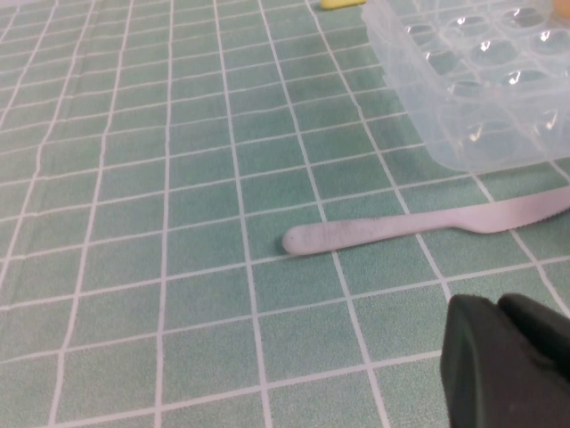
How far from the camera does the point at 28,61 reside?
0.571 m

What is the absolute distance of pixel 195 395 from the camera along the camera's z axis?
9.98 inches

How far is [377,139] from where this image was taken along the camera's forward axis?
0.386m

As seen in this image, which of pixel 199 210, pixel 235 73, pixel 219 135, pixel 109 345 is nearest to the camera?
pixel 109 345

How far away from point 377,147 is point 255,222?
0.106 metres

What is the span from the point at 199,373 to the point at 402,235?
136mm

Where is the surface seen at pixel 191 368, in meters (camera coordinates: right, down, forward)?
(-0.047, 0.073, 0.265)

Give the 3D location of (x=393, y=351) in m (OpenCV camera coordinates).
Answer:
(0.050, 0.062, 0.255)

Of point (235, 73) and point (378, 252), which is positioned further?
point (235, 73)

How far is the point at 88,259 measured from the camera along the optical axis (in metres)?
0.335

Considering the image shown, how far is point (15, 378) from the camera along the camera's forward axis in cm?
27.6

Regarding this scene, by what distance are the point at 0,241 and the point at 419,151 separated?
0.937 feet

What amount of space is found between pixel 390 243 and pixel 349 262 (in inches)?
1.05

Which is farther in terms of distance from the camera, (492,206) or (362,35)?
(362,35)

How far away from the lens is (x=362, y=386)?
0.244m

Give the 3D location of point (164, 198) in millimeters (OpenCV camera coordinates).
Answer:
(-84, -14, 370)

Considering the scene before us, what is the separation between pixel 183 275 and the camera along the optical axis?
1.024 feet

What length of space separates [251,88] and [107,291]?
0.229m

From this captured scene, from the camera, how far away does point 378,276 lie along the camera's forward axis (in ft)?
0.957

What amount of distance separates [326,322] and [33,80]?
41.8 cm

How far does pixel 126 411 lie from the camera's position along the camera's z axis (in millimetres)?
252

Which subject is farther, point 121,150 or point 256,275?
point 121,150

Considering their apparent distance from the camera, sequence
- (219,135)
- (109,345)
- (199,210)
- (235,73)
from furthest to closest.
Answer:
(235,73), (219,135), (199,210), (109,345)
